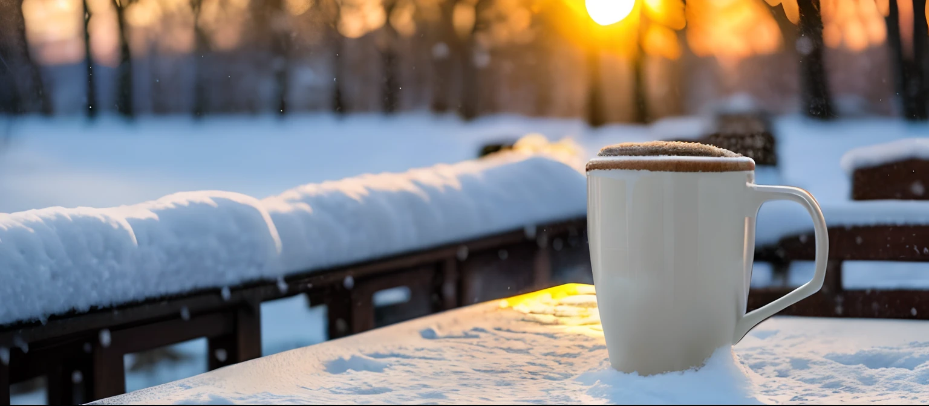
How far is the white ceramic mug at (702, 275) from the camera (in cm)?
54.8
